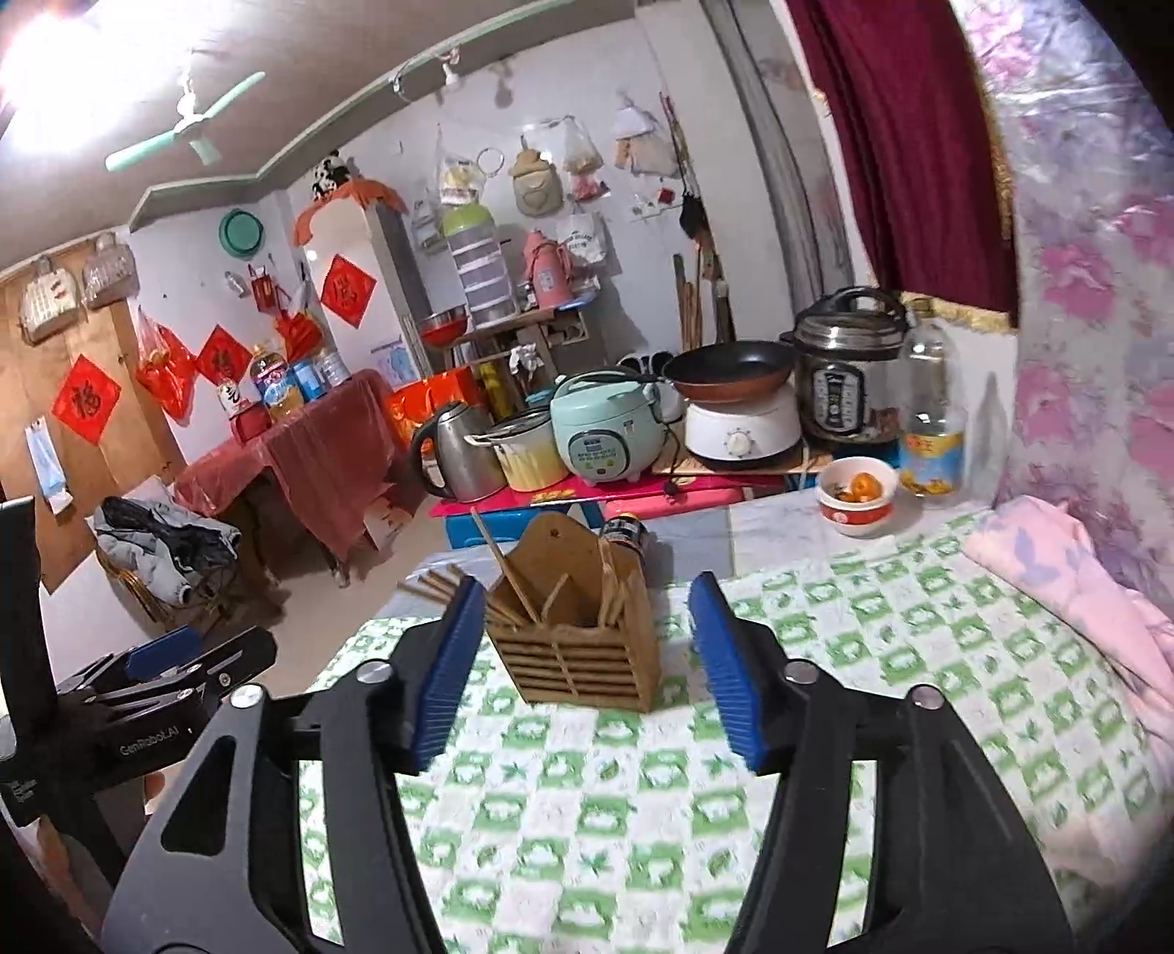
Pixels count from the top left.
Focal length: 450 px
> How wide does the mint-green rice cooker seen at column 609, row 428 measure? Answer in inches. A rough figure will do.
Around 8 inches.
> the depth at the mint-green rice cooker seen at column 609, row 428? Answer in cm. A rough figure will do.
Around 82 centimeters.
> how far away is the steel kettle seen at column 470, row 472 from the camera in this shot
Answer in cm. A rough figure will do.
Around 100 centimeters.
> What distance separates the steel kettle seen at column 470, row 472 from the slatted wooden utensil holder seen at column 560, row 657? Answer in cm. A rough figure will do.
Around 68 centimeters.
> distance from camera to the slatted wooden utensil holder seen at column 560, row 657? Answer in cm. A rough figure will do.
Around 39 centimeters.
